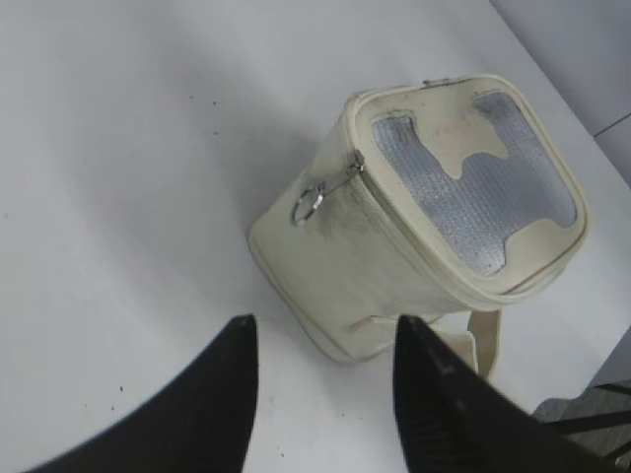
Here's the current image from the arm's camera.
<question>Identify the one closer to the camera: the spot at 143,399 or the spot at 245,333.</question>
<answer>the spot at 245,333</answer>
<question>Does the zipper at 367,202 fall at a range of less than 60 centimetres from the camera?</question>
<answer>yep</answer>
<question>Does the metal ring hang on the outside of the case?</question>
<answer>Yes, it does.</answer>
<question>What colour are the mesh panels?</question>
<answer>Grey</answer>
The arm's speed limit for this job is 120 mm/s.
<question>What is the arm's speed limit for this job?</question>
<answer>120 mm/s</answer>
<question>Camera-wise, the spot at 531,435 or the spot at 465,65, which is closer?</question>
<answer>the spot at 531,435</answer>
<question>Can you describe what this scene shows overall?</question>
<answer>A boxy cream-coloured case or bag with grey mesh panels rests on a plain, pale surface dotted with small dark specks. Two dark, blurry gripper fingers reach in from the bottom edge. Part of a dark object is visible at the lower right.</answer>
